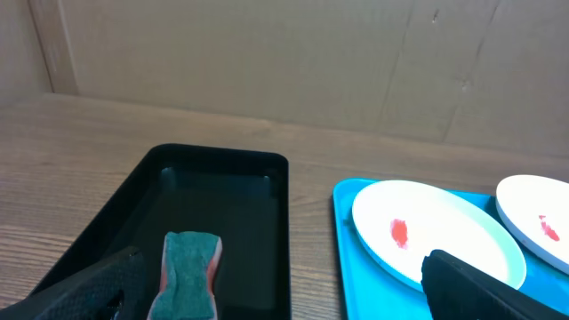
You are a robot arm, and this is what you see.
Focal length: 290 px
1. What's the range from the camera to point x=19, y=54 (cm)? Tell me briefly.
The scene depth at point x=19, y=54 is 58.8 cm.
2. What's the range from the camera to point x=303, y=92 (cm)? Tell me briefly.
The scene depth at point x=303, y=92 is 60.8 cm.
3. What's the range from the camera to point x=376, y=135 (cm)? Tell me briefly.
The scene depth at point x=376, y=135 is 61.6 cm.
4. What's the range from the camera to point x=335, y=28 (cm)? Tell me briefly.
The scene depth at point x=335, y=28 is 54.5 cm.
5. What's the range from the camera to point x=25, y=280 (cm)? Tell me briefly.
The scene depth at point x=25, y=280 is 25.7 cm.
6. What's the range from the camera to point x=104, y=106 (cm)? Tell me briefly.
The scene depth at point x=104, y=106 is 60.5 cm.
